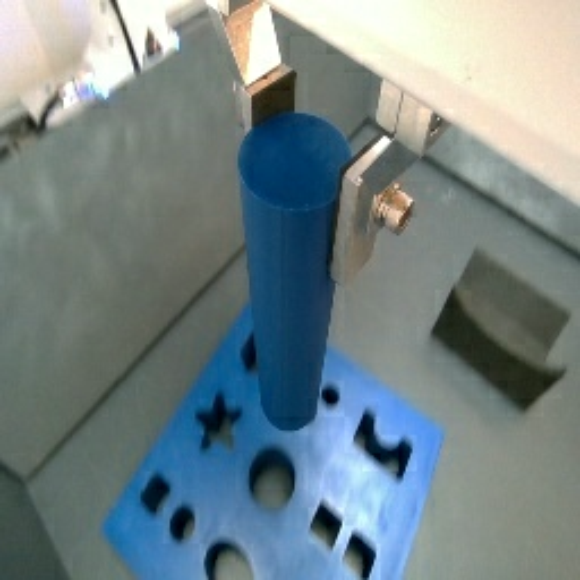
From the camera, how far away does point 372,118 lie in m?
0.637

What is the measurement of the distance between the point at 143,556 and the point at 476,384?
37.6 centimetres

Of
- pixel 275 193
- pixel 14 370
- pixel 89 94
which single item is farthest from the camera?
pixel 89 94

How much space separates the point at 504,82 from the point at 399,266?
1.474 feet

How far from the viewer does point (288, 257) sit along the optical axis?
13.2cm

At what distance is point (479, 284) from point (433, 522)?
23.7 cm

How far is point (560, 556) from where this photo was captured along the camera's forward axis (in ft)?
1.108

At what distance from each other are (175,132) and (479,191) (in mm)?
461

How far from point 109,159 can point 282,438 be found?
30.0cm

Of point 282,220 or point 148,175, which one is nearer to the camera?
point 282,220

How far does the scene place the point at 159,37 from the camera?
541mm

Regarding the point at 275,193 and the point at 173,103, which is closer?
the point at 275,193

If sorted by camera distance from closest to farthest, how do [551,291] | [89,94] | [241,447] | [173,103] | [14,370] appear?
[241,447] → [14,370] → [173,103] → [551,291] → [89,94]

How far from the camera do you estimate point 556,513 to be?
0.354 meters

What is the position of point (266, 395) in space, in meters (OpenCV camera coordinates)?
(-0.010, 0.046, 0.214)

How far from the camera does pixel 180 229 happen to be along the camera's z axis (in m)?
0.455

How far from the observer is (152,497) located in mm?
332

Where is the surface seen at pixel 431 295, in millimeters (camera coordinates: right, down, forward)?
(198, 3, 473)

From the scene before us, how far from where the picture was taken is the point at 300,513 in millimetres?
309

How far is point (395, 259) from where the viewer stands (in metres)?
0.501

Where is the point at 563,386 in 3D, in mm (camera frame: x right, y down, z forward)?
(330, 83, 414)

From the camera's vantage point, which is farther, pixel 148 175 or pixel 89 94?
pixel 89 94

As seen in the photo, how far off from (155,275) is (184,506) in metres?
0.215
